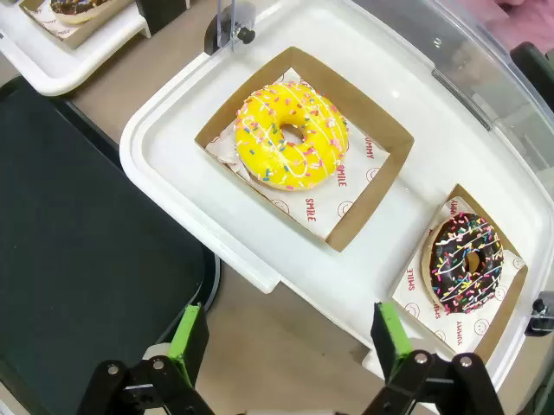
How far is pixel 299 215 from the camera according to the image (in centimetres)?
24.1

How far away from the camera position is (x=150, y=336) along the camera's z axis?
0.771ft

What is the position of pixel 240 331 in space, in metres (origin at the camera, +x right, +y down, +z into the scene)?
(-0.025, 0.088, 0.233)

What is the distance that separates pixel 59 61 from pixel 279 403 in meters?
0.414

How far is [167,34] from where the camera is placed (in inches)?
11.12

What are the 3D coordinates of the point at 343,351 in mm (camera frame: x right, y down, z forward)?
(56, 106, 231)

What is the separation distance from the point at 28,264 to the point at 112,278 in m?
0.108

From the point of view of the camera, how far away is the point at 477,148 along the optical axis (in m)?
0.256

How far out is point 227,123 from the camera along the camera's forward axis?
24.8cm

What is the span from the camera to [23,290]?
24.5cm

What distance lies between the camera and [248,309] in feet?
0.775

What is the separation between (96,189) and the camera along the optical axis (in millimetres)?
257

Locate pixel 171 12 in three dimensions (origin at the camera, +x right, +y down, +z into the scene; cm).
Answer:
(-10.6, -21.7, 27.4)

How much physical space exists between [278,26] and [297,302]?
256 mm

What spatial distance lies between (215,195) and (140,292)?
10.2 centimetres

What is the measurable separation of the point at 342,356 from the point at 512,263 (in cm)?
18.4

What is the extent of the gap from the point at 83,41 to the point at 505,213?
19.17 inches

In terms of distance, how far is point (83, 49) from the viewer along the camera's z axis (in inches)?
10.85
